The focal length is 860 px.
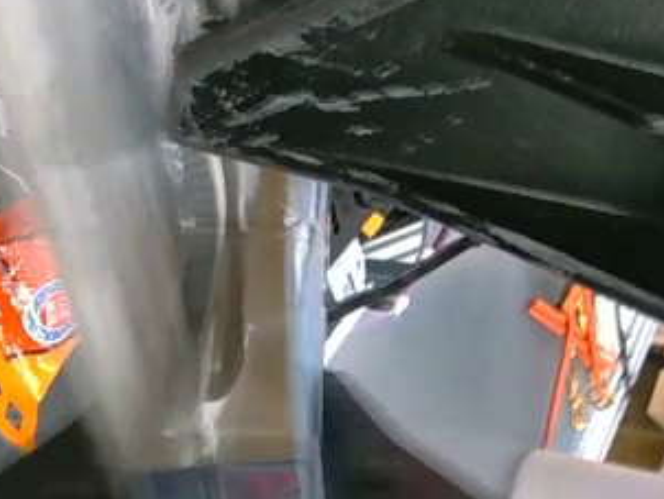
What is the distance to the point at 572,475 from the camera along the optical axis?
0.692 metres

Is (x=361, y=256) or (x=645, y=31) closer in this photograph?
(x=645, y=31)

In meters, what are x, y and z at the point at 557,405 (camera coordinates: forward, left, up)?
(0.764, -0.195, -0.137)

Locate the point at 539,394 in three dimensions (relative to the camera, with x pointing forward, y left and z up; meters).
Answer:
(0.736, -0.173, -0.123)

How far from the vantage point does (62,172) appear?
0.095 meters

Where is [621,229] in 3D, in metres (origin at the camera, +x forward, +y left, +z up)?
(0.115, -0.037, 0.002)

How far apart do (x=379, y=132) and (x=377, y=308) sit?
39.7 centimetres

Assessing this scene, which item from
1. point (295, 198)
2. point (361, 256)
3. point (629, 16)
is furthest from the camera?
point (361, 256)

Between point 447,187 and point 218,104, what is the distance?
0.103 feet

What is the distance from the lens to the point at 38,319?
0.930 ft

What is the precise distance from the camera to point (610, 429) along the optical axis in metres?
0.898

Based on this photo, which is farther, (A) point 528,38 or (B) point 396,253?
(B) point 396,253

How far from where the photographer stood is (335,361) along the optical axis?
18.39 inches

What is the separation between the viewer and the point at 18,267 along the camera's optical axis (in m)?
0.272

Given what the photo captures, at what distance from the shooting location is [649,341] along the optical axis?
1.031m

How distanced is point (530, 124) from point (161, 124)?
46 mm

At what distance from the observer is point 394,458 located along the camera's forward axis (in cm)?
10.2

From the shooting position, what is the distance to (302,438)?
11.2 cm

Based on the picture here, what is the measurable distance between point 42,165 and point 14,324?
20.0cm

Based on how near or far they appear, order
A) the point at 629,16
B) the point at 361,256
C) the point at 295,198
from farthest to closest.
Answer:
the point at 361,256 → the point at 295,198 → the point at 629,16

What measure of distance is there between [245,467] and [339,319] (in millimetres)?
356

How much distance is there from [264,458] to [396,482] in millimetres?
23
